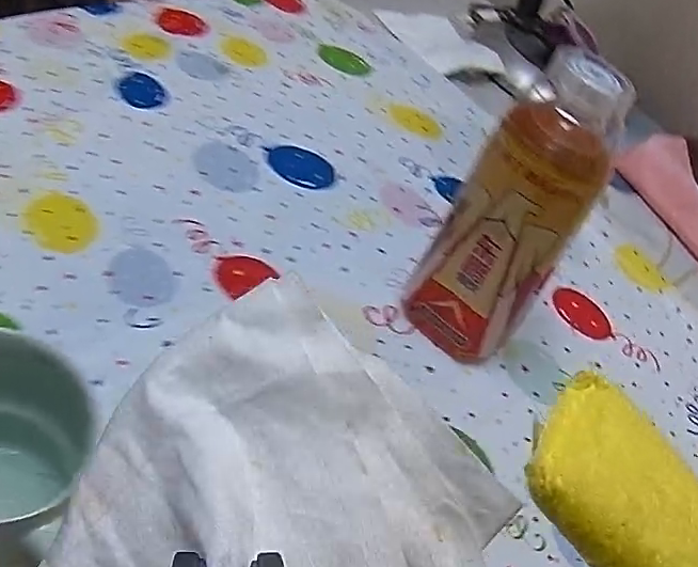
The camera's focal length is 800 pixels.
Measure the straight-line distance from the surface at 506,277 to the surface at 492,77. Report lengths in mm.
398
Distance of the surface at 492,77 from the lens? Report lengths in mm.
771
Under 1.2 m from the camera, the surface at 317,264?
Yes.
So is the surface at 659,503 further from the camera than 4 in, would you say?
Yes.
